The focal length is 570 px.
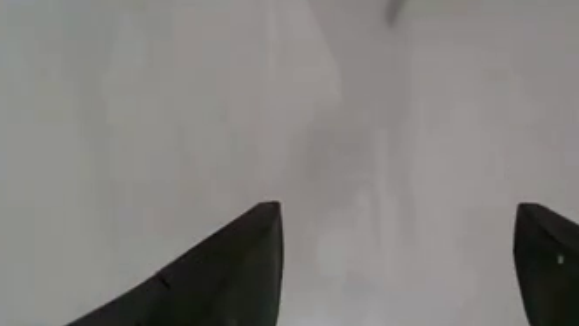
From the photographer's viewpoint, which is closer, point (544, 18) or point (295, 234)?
point (295, 234)

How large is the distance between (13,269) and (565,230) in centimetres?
21.8

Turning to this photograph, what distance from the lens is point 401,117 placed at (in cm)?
32.0

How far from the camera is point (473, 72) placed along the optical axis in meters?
0.353

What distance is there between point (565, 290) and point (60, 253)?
21.3cm

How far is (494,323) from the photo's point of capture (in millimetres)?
264

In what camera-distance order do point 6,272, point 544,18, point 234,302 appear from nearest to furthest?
1. point 234,302
2. point 6,272
3. point 544,18

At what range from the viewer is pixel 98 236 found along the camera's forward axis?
252 millimetres

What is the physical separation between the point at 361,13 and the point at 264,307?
29.9 centimetres

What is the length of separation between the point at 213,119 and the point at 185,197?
0.047 metres

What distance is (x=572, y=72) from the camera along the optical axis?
1.224 ft

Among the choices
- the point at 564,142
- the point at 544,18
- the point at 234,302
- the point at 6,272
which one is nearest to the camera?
the point at 234,302

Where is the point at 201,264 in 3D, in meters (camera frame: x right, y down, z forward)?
(-0.012, 0.014, 0.079)

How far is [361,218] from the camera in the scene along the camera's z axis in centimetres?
28.1

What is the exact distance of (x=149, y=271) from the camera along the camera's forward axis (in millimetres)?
248

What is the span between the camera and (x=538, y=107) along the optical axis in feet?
1.145

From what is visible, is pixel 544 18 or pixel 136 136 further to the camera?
pixel 544 18

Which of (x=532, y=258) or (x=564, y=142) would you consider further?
(x=564, y=142)

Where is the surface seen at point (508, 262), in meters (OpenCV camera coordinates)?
(0.114, 0.052, 0.283)

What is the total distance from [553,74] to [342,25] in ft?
0.496

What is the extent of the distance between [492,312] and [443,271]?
3.0cm

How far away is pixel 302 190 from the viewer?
0.929 feet

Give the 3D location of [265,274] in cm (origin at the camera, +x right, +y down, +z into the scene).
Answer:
(-0.3, 1.8, 9.1)
